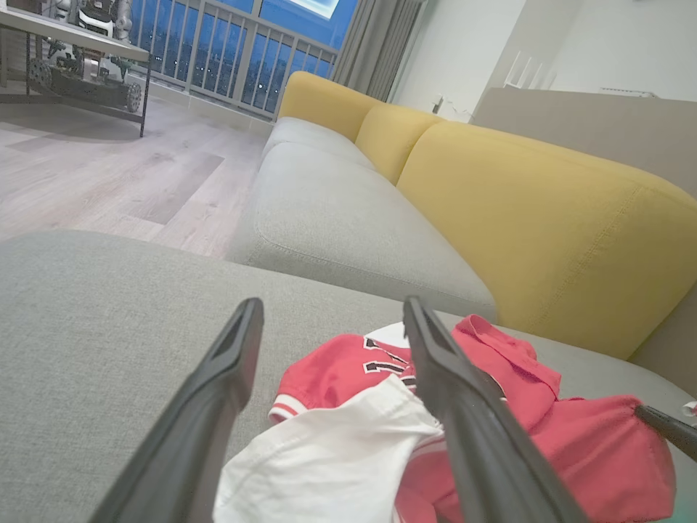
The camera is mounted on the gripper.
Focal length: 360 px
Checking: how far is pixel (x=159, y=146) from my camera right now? About 200.4 centimetres.
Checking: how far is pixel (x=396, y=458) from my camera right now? About 17.8 centimetres.
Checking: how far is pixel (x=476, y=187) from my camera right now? About 106.4 centimetres.
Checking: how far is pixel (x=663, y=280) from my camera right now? About 70.6 centimetres.
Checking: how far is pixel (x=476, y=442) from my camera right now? About 6.4 centimetres.
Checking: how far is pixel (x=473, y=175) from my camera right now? About 110.8 centimetres.
